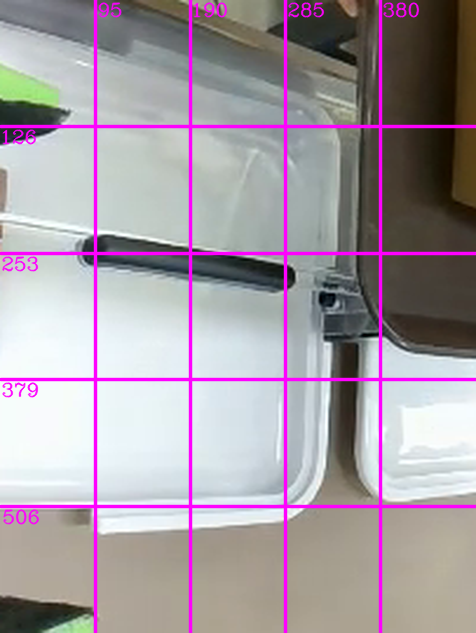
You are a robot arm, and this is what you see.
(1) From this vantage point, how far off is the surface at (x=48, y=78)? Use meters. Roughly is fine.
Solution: approximately 0.49m
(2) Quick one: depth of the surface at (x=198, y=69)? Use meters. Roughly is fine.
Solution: approximately 0.54m
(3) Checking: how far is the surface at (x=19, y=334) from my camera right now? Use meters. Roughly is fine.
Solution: approximately 0.49m
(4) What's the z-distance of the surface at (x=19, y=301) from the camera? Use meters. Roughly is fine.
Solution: approximately 0.49m
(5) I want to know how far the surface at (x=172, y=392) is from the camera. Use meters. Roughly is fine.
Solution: approximately 0.55m
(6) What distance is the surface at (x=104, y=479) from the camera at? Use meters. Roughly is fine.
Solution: approximately 0.51m
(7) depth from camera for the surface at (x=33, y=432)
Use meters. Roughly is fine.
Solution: approximately 0.49m
